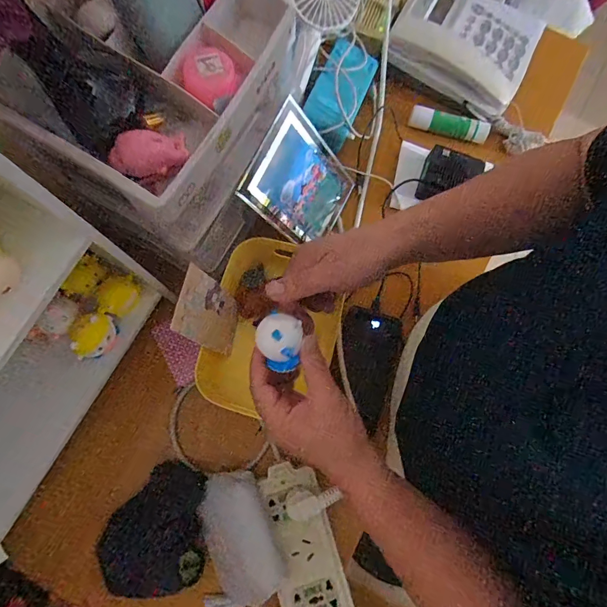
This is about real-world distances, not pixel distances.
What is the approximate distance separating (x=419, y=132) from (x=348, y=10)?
187 millimetres

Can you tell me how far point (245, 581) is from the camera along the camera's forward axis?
1.399ft

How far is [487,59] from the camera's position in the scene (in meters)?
0.567

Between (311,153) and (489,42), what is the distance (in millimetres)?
354

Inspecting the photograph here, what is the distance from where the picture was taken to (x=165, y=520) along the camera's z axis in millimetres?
450

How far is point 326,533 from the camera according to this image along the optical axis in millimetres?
435

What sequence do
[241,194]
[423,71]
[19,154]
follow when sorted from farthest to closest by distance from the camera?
[423,71], [241,194], [19,154]

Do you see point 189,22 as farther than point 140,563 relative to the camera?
No

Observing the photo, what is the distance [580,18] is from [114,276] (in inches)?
51.44

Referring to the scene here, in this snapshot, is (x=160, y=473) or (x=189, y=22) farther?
(x=160, y=473)

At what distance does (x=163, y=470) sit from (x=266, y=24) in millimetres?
496

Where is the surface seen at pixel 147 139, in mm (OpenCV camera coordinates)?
(-120, -126, 299)

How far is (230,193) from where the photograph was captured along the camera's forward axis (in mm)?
412

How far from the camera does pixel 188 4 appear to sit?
325 millimetres

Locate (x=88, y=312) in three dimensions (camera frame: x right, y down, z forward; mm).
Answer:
(-237, 10, 428)

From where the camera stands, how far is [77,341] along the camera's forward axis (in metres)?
0.413

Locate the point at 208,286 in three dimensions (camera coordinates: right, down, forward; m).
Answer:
(-0.106, -0.019, 0.434)

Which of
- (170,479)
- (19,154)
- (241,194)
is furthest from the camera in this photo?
(170,479)

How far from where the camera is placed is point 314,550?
436 mm

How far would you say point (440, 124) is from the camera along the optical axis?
573 millimetres

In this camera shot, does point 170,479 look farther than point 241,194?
Yes

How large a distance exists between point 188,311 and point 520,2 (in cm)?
108.9

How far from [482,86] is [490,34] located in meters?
0.098
